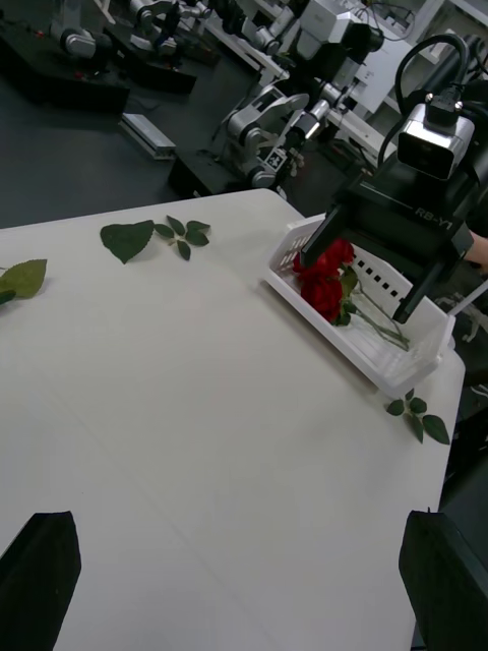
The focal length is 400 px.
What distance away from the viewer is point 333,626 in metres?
0.41

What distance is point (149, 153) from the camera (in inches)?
103.25

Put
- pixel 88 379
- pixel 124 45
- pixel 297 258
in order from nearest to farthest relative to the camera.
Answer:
pixel 88 379 → pixel 297 258 → pixel 124 45

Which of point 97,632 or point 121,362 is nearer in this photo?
point 97,632

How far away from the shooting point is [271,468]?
20.02 inches

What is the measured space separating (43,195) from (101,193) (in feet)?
1.03

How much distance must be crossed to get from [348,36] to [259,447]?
228.1 cm

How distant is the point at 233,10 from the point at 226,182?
0.86 metres

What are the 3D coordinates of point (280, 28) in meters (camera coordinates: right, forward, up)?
(0.208, 2.156, 1.625)

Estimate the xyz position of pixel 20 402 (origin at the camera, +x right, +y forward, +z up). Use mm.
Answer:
(-227, 407, -79)

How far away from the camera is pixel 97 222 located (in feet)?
2.17

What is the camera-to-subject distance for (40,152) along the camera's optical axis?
2.06 m

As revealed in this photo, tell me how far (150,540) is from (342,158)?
4953mm

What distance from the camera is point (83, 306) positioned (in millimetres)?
531

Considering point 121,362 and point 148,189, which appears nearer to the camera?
point 121,362

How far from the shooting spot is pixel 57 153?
83.90 inches

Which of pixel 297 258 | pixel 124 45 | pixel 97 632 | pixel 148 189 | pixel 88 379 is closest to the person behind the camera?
pixel 97 632

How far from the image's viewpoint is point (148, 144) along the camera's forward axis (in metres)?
2.61

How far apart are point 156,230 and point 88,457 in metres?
0.45

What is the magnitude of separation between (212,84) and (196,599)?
510.2 centimetres

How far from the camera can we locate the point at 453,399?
871mm

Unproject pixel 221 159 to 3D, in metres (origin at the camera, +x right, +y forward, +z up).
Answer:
(-0.138, 2.628, 1.103)

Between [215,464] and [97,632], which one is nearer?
[97,632]
